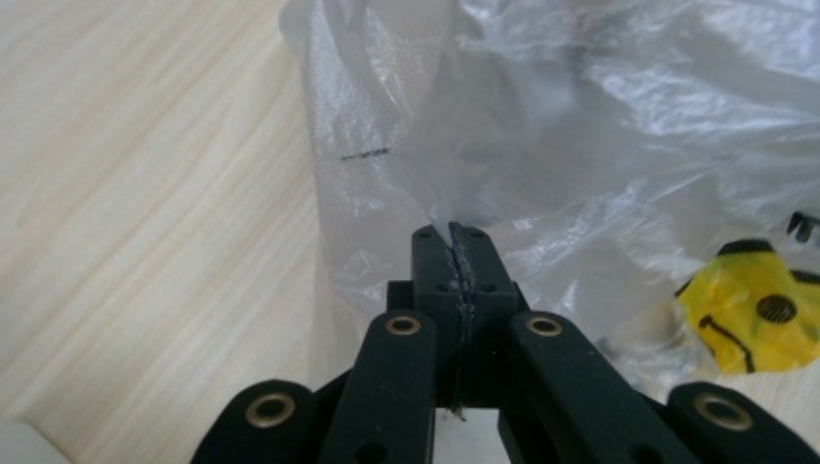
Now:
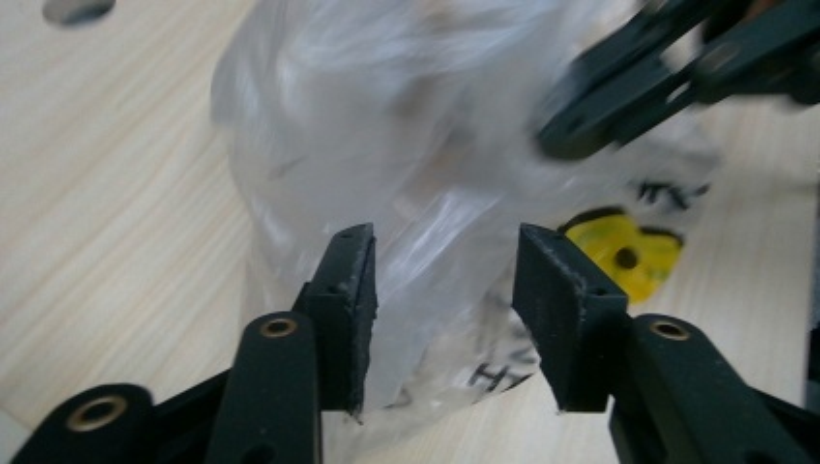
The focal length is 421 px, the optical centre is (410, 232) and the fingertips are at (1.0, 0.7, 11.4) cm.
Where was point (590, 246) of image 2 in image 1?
[721, 287]
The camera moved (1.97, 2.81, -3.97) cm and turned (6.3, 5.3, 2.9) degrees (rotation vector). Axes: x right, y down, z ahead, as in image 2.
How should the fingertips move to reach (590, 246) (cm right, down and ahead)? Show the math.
Match in image 1: (721, 287)
Lens distortion: small
With the camera's turn undone = (721, 287) rotated by (-6.3, -5.3, -2.9) degrees = (673, 316)
Disparity in x = 673 - 590 = 83 px
Pixels from centre = 673 - 410 = 263 px
Depth = (focal length * move right - pixels from centre * move ahead) / disparity = (421 * 1.97 - 263 * (-3.97)) / 83 = (829.37 - (-1044.11)) / 83 = 1873.48 / 83 = 22.6 cm
Right of the camera = (x - centre x) * depth / focal length = (590 - 410) * 22.6 / 421 = 9.7 cm
Down from the camera = (y - centre y) * depth / focal length = (246 - 232) * 22.6 / 421 = 0.8 cm
Offset = (right, down, depth) - fingertips = (9.7, 0.8, 22.6) - (1.0, 0.7, 11.4) = (8.7, 0.1, 11.2) cm
Is that point where the fingertips would close? no
